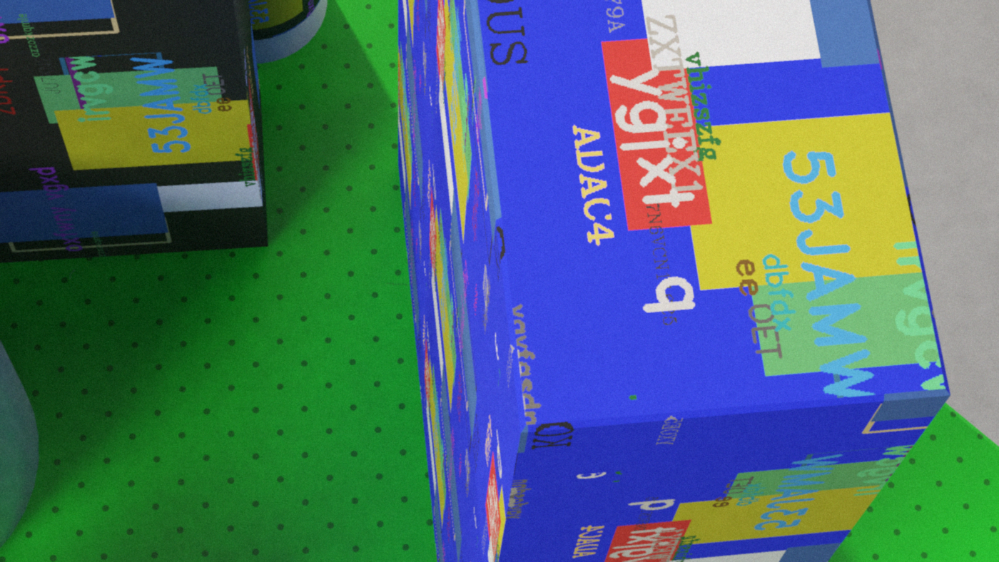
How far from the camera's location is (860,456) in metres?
0.312

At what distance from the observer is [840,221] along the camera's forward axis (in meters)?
0.298

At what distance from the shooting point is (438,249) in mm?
451

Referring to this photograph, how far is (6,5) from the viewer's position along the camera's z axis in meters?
0.483

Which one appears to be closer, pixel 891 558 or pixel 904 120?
pixel 891 558

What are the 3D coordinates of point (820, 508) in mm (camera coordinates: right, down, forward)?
(53, 38, 337)

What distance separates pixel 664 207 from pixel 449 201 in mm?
106

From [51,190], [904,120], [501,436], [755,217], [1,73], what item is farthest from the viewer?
[904,120]

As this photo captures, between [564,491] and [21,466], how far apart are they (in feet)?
0.981

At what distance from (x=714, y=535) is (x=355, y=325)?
284 mm

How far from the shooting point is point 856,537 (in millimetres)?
598

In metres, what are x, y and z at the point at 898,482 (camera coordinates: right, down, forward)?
(0.118, 0.060, 0.605)

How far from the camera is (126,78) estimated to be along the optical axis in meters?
0.520

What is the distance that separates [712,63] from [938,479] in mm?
328

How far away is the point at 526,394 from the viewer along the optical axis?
0.285m

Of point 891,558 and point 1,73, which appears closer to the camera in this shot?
point 1,73

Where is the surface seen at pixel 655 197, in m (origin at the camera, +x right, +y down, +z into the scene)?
(0.023, -0.012, 0.298)

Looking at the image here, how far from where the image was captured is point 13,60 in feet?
1.663

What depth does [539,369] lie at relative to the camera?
28.7cm

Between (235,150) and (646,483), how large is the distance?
275 mm

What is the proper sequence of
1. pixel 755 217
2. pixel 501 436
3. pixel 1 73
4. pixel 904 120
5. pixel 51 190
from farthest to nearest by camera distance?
pixel 904 120 → pixel 51 190 → pixel 1 73 → pixel 501 436 → pixel 755 217

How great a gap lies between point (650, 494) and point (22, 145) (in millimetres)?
284
